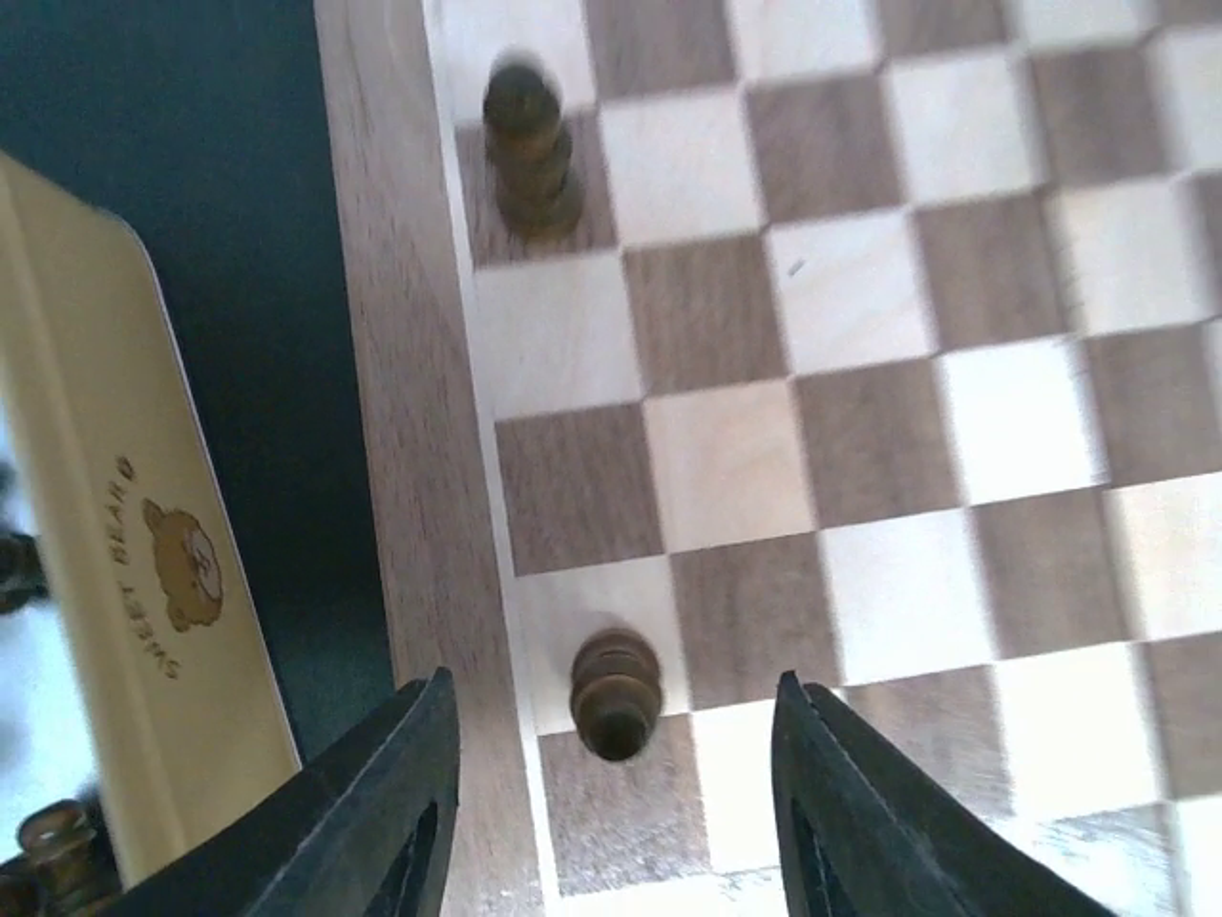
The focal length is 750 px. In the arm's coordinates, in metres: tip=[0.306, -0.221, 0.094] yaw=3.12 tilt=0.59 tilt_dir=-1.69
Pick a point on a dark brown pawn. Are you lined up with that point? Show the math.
Dark brown pawn: at (527, 134)
Going straight down, the gripper lands at: (614, 709)
Gap right in the image ≈ -0.014 m
Gap up in the image ≈ 0.087 m
Image right, in the arm's axes = (cos(yaw), sin(yaw)) = (cos(3.12), sin(3.12)) = (-1.000, 0.022)
Image up, in the arm's axes = (-sin(yaw), cos(yaw)) = (-0.022, -1.000)
Move = gap right × image right + gap up × image up = -0.014 × (-1.000, 0.022) + 0.087 × (-0.022, -1.000) = (0.012, -0.087) m
Goal = tip + move = (0.306, -0.221) + (0.012, -0.087) = (0.318, -0.308) m
Length of the move = √(0.012² + (-0.087)²) = 0.088 m
Lined up (within 0.02 m)? 0.088 ≥ 0.02, so no
